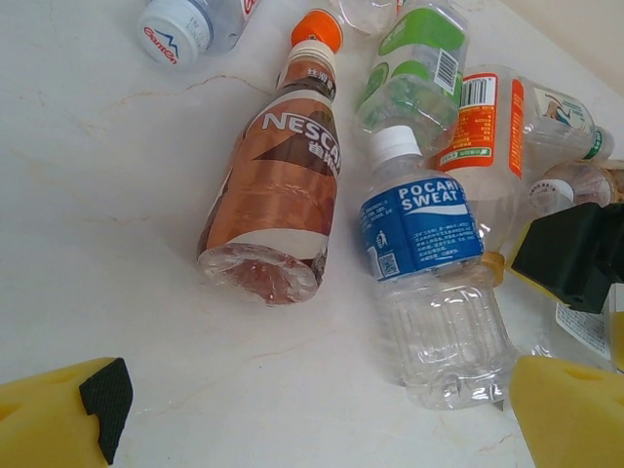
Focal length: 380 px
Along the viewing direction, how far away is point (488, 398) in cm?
around 19.8 cm

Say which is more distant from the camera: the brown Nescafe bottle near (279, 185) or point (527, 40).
point (527, 40)

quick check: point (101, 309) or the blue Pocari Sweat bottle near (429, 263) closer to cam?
point (101, 309)

